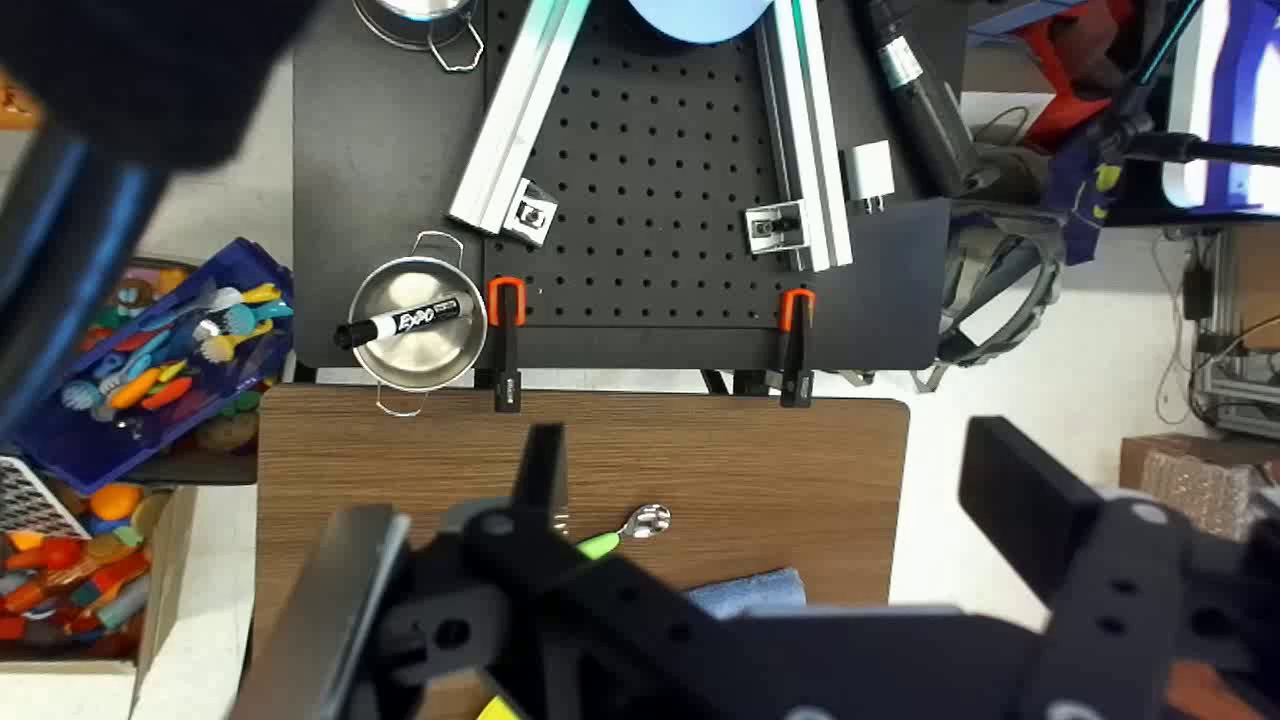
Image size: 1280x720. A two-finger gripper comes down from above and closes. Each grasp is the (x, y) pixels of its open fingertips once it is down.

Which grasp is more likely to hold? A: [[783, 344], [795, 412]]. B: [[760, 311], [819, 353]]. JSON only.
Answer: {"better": "B", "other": "slips"}

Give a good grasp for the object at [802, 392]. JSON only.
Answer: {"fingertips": [[761, 370], [816, 342]]}

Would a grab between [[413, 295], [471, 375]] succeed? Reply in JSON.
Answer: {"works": true}

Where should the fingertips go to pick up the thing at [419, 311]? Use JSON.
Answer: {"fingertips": [[394, 294], [461, 387]]}

